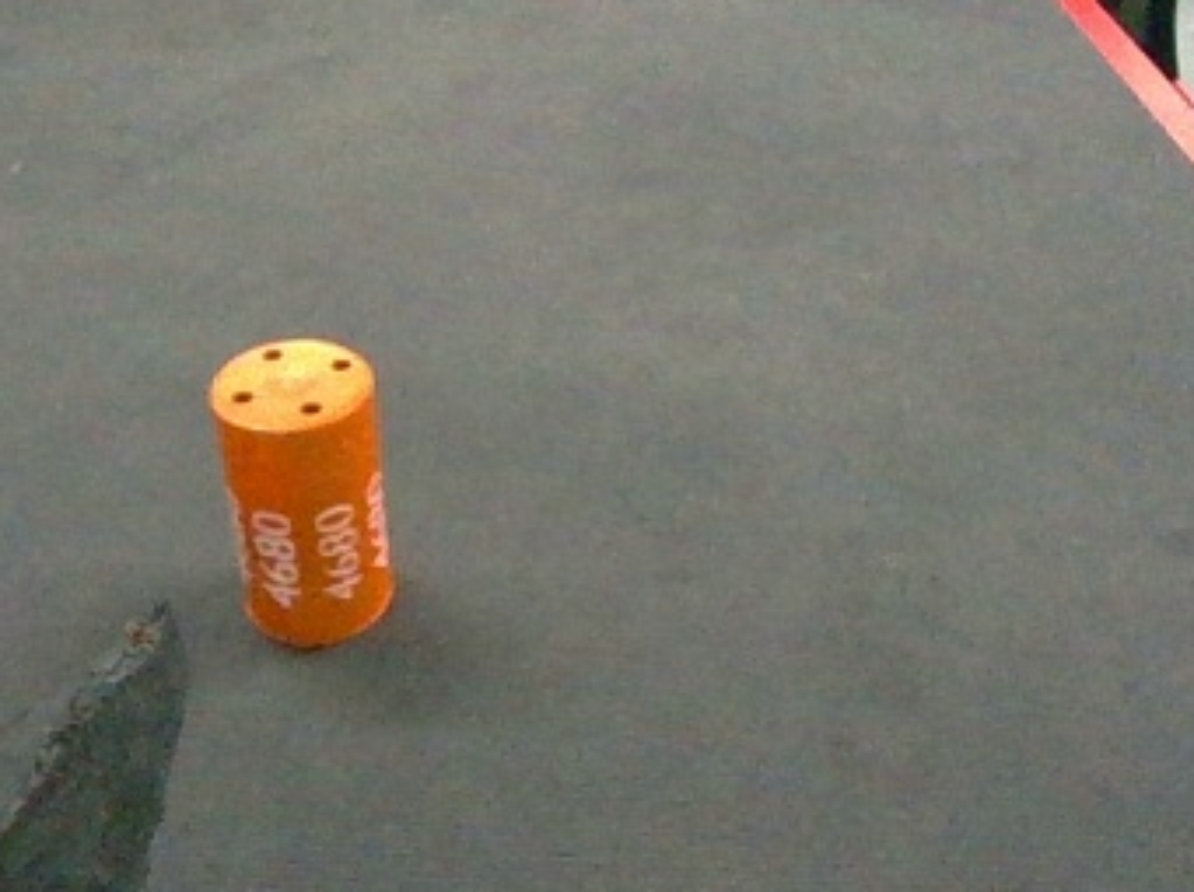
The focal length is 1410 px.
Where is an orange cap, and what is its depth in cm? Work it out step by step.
Location: (299, 491)
Edges: (287, 339), (316, 649)
Size in the image = √((316 - 287)² + (649 - 339)²) = 311 px
True size ≈ 9.2 cm
Distance = focal length × true size / size in the image = 1410 × 9.2 / 311 = 41.7 cm
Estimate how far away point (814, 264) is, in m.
0.65
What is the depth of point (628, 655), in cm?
41.5
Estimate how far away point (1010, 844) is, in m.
0.36
